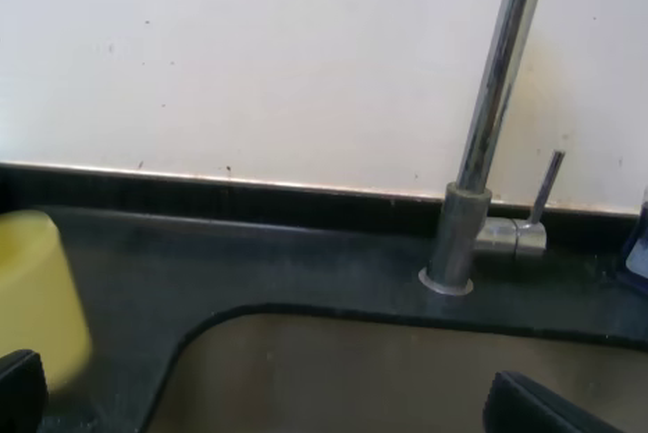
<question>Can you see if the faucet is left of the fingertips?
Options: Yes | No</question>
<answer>No</answer>
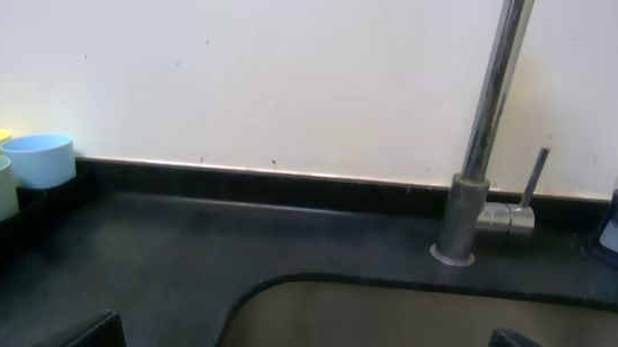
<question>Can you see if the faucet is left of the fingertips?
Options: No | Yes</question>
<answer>No</answer>
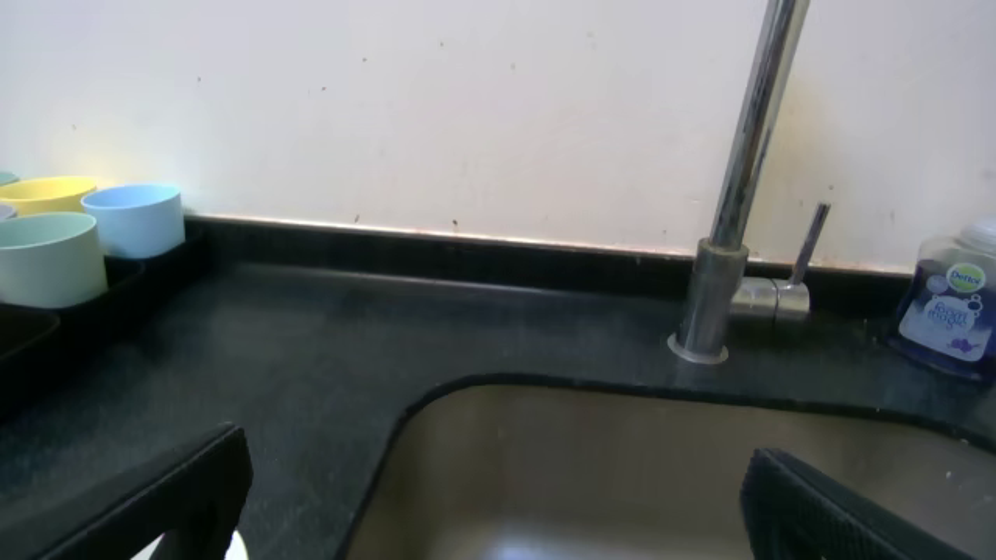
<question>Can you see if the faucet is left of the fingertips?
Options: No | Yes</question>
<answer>No</answer>
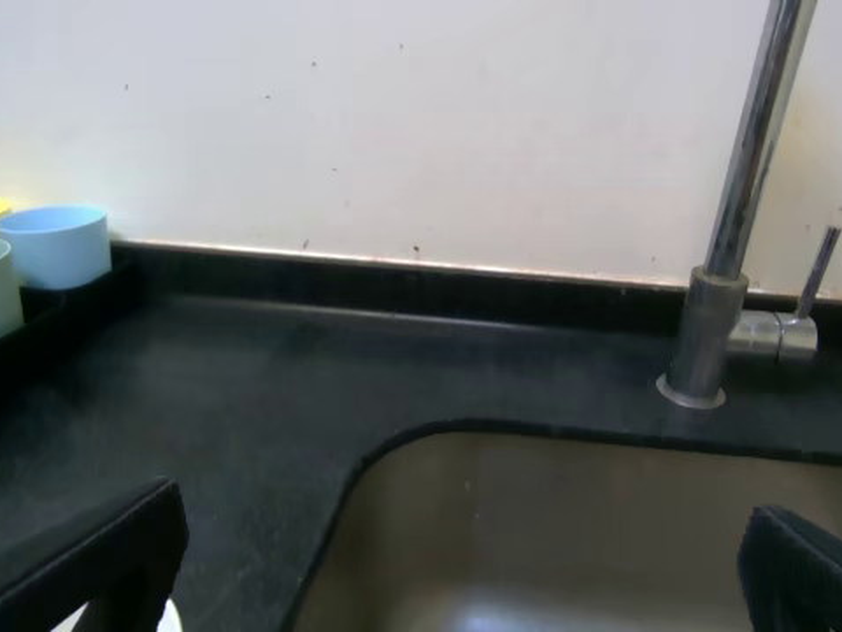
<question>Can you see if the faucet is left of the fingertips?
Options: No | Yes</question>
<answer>No</answer>
